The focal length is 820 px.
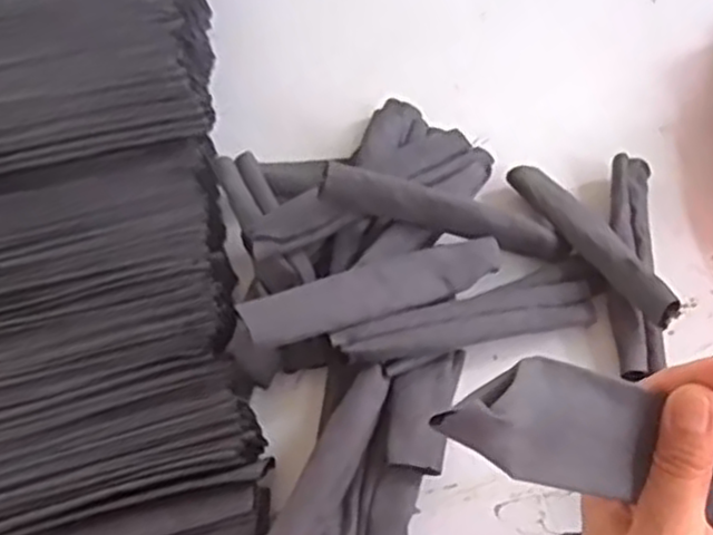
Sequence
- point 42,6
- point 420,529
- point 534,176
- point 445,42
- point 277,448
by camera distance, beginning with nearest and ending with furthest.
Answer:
point 420,529 < point 277,448 < point 534,176 < point 42,6 < point 445,42

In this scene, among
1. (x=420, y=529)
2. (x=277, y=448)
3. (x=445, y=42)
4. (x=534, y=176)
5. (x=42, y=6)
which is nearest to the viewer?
(x=420, y=529)

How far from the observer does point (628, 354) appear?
556 millimetres

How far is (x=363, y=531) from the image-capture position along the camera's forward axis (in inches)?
20.58

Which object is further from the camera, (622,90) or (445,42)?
(445,42)

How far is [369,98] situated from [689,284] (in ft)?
1.139

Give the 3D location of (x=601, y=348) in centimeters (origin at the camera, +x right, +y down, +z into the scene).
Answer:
(17.8, 5.8, 58.0)

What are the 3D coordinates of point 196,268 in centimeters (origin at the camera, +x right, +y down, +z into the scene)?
(-11.1, 0.4, 63.9)

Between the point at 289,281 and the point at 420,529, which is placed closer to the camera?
the point at 420,529

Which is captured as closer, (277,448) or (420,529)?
(420,529)

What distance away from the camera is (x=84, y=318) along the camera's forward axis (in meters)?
0.628

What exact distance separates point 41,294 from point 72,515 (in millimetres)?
170

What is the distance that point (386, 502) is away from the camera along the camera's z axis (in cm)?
53.0

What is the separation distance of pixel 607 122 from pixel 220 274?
0.345 metres

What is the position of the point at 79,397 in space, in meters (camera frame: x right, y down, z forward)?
(-0.179, 0.089, 0.589)

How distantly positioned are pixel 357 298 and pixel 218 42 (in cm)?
36.7

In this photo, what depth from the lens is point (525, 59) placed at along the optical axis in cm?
77.9

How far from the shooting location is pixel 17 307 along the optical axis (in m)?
0.644

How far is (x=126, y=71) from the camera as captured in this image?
70.1cm

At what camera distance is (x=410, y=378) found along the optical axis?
0.577 m

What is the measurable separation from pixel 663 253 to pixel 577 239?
0.253ft

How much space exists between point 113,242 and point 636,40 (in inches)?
18.76

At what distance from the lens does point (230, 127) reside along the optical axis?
30.88 inches
